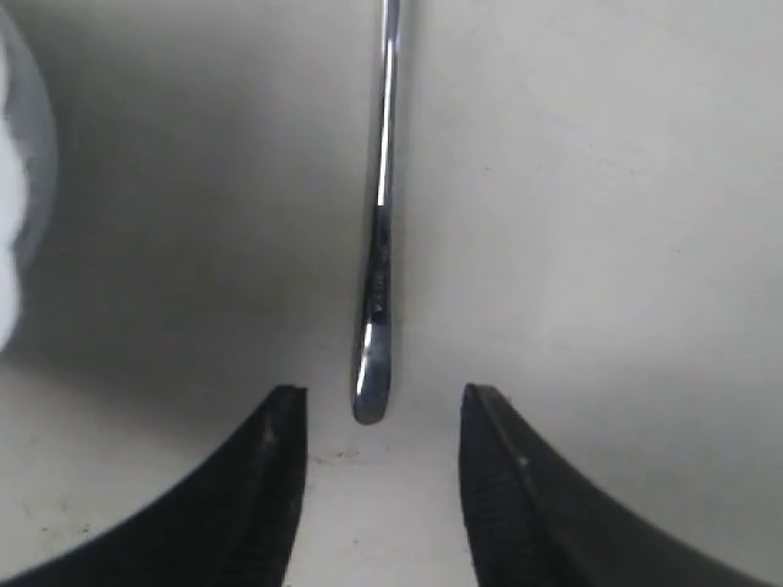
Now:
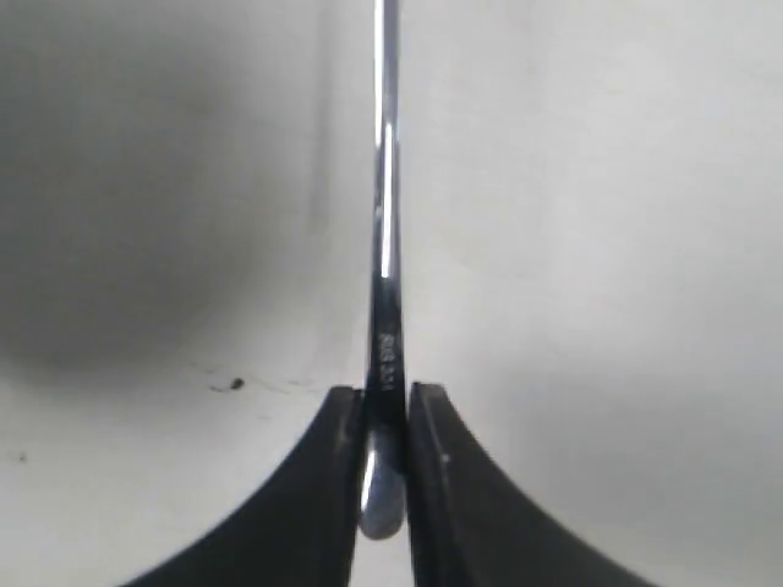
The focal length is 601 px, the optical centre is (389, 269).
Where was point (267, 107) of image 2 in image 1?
[314, 202]
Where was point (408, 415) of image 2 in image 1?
on the gripper
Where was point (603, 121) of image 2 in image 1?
[637, 201]
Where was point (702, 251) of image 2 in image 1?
[741, 319]
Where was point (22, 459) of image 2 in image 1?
[90, 527]
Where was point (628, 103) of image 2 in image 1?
[661, 183]
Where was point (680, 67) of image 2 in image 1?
[713, 147]
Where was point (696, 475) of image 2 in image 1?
[739, 536]
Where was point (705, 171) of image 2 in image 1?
[741, 243]
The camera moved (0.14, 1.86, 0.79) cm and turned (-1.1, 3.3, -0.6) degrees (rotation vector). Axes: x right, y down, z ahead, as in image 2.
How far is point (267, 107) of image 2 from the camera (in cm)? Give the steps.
In image 1: (314, 202)
Lens distortion: small
With the camera's turn undone = (314, 202) rotated by (1.1, -3.3, 0.6) degrees = (279, 189)
Disparity in y = 189 − 107 = 82 px
Pixels from centre = 189 − 269 = -80 px
Depth = (focal length × move down − pixels from centre × move ahead) ÷ disparity = (601 × 1.86 − (-80) × 0.79) ÷ 82 = (1117.86 − (-63.2)) ÷ 82 = 1181.06 ÷ 82 = 14.4 cm
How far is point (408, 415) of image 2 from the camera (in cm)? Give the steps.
In image 1: it moves with the camera, so can't triangulate
Depth by eye ≈ 10.9 cm
